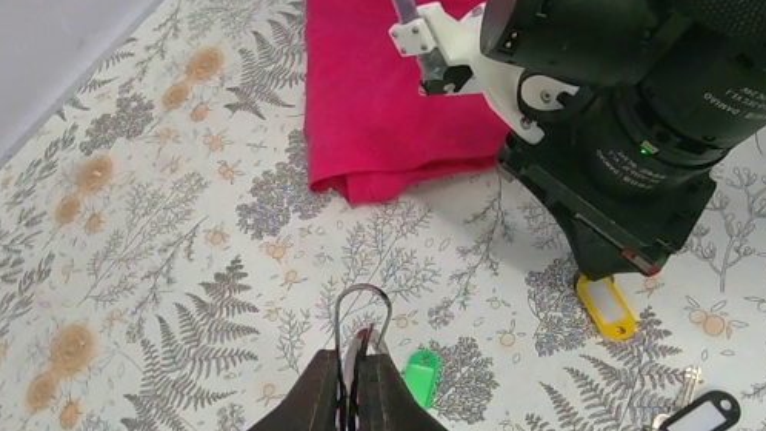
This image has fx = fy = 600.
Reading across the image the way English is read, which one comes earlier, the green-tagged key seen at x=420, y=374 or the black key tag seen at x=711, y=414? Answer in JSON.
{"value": "the green-tagged key"}

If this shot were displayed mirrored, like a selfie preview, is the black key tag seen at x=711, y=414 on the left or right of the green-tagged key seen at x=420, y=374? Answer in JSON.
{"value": "left"}

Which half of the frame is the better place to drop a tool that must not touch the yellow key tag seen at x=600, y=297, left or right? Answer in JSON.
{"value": "left"}

